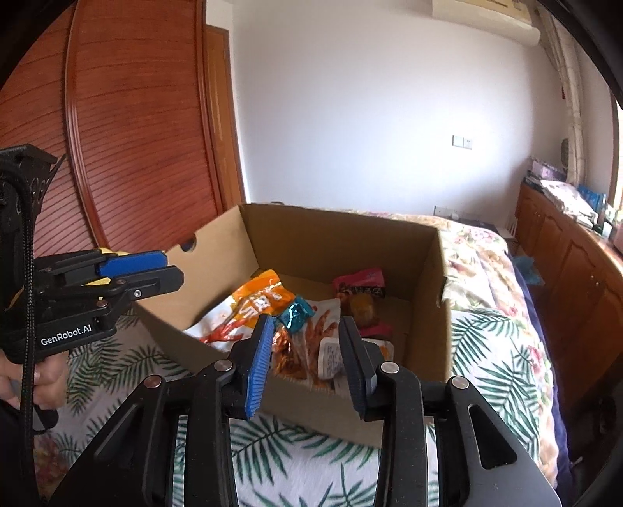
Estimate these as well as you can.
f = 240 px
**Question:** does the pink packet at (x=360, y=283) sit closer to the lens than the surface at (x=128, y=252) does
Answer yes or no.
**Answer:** yes

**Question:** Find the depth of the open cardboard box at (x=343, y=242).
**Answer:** 33 cm

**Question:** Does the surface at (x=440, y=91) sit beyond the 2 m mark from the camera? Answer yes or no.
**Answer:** no

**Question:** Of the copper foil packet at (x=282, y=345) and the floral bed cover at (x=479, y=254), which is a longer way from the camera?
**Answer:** the floral bed cover

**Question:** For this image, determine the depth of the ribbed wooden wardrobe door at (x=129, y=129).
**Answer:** 63 cm

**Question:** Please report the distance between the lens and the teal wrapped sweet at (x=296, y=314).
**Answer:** 29 cm

